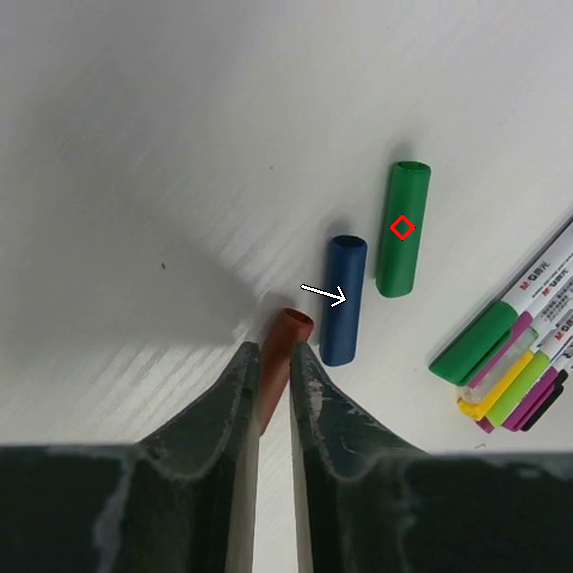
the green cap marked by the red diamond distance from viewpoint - 6 in
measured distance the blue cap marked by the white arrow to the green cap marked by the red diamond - 1 in
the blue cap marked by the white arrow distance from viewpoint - 6 in
